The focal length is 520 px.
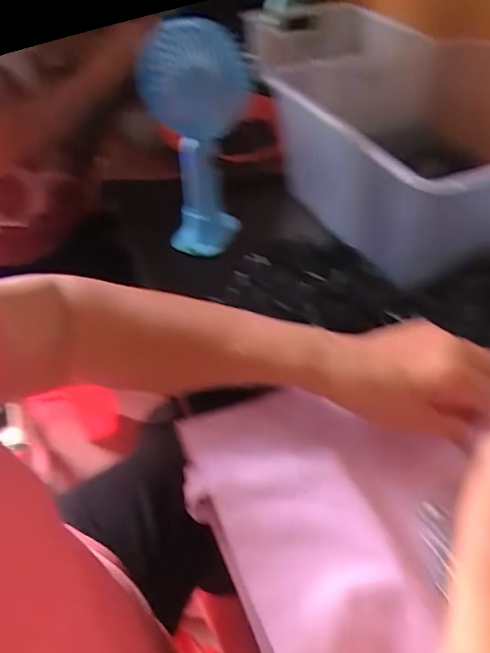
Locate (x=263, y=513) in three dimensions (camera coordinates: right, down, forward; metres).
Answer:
(0.012, 0.122, 0.338)

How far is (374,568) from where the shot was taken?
12.23 inches

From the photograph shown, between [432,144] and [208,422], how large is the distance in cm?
65.5

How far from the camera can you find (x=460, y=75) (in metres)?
0.566

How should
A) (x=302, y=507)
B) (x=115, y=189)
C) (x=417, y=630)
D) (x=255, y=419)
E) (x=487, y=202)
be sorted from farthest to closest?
(x=115, y=189) → (x=487, y=202) → (x=255, y=419) → (x=302, y=507) → (x=417, y=630)

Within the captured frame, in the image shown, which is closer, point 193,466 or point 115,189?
point 193,466

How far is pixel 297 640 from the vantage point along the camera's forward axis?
0.928 feet

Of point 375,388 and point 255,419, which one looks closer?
point 375,388

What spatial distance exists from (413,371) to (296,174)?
0.320 metres

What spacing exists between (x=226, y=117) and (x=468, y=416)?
33.7 cm

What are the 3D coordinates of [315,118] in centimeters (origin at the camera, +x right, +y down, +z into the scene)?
(6.4, -19.1, 47.4)

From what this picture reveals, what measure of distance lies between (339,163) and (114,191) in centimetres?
32.2

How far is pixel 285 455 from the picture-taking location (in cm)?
37.0

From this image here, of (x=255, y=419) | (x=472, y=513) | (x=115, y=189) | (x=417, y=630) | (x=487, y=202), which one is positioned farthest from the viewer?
(x=115, y=189)

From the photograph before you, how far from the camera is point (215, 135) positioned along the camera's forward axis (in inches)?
19.66

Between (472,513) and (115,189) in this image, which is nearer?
(472,513)

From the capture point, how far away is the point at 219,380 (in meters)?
0.413

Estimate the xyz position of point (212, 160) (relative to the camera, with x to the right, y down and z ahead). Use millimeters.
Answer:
(-33, -169, 527)

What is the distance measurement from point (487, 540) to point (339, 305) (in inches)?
10.93

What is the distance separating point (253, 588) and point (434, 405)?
0.167 meters

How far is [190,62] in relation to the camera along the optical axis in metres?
0.444

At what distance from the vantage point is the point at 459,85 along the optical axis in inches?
23.78

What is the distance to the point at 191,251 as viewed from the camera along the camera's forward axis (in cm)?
56.3
